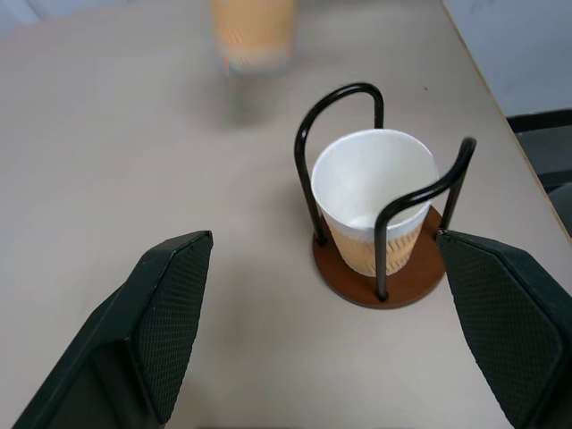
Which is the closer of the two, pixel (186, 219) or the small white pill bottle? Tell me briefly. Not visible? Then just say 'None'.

None

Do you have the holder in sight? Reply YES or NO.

YES.

